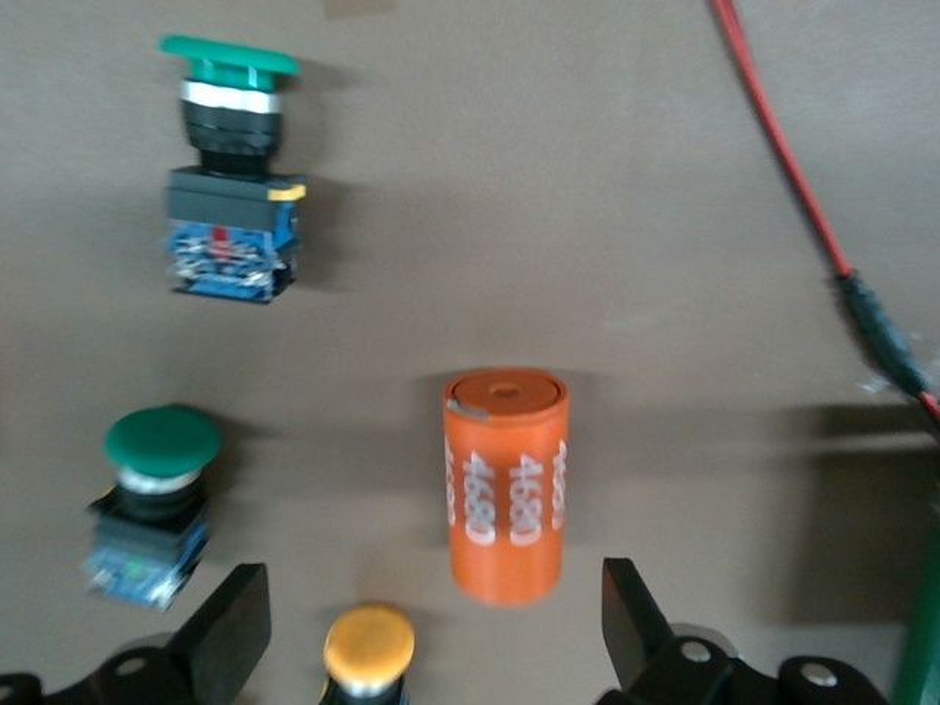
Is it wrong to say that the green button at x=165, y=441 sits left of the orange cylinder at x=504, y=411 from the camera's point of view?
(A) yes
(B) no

B

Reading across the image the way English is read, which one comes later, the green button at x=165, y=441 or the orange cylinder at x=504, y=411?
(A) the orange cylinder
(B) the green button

A

